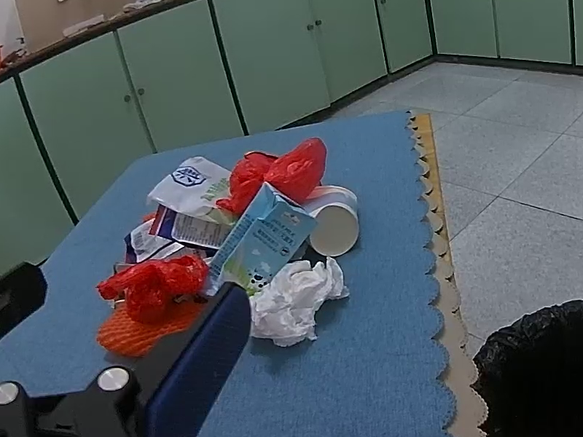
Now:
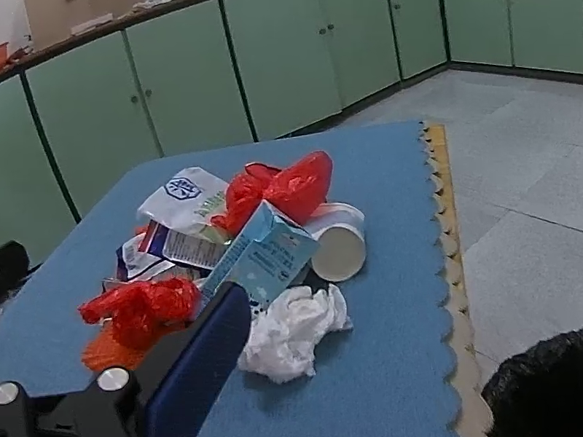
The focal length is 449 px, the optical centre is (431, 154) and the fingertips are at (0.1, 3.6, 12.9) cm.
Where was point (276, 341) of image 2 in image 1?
[280, 307]
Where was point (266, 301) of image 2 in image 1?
[269, 275]
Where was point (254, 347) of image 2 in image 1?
[261, 312]
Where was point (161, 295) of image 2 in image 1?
[174, 270]
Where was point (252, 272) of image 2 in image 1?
[256, 248]
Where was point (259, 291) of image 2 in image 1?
[263, 266]
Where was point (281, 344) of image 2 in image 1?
[285, 310]
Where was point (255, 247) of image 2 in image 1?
[259, 225]
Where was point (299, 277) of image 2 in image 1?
[299, 252]
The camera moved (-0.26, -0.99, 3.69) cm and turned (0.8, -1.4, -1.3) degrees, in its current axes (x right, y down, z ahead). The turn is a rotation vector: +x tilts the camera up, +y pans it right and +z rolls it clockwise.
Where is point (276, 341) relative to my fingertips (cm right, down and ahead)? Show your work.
In image 1: (280, 307)
Lens distortion: too large to triangulate
Estimated depth: about 28.1 cm
Right of the camera: about -10.8 cm
Down from the camera: about 13.1 cm
Offset = (right, down, depth) - fingertips = (-10.8, 13.1, 28.1) - (0.1, 3.6, 12.9) = (-10.9, 9.5, 15.2) cm
Between the fingers? no
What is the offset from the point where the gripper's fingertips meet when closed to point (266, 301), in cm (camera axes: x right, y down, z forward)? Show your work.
In image 1: (269, 275)
Lens distortion: too large to triangulate
Estimated depth: about 32.9 cm
Right of the camera: about -13.2 cm
Down from the camera: about 11.8 cm
Offset = (right, down, depth) - fingertips = (-13.2, 11.8, 32.9) - (0.1, 3.6, 12.9) = (-13.3, 8.2, 20.0) cm
Between the fingers? no
